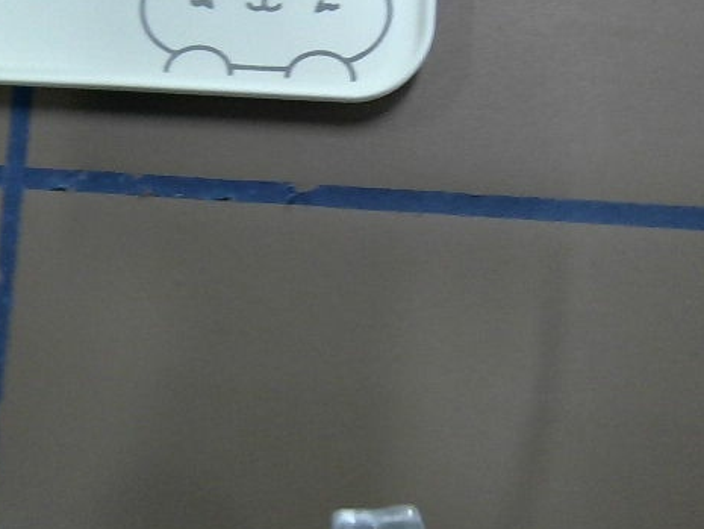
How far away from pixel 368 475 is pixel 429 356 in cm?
5.5

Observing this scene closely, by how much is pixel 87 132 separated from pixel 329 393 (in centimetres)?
15.9

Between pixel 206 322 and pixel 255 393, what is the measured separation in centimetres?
3.7

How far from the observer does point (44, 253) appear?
12.09 inches

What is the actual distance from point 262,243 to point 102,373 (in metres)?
0.090

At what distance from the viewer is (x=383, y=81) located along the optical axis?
30.2 centimetres

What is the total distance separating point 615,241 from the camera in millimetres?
297

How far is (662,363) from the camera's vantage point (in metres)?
0.294

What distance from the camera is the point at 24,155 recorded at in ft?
1.017

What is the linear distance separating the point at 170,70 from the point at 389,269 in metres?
0.132

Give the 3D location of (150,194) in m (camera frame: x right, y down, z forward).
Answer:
(-0.089, -0.031, 0.306)

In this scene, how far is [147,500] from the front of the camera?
0.300 metres

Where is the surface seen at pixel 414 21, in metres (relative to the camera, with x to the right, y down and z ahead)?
(0.027, -0.106, 0.303)

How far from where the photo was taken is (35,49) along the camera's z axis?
1.022 feet

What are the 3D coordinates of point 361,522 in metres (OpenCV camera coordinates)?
(0.002, 0.059, 0.163)

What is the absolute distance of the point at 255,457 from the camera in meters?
0.299

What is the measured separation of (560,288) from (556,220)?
29 mm

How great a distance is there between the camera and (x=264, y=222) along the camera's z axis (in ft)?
0.995
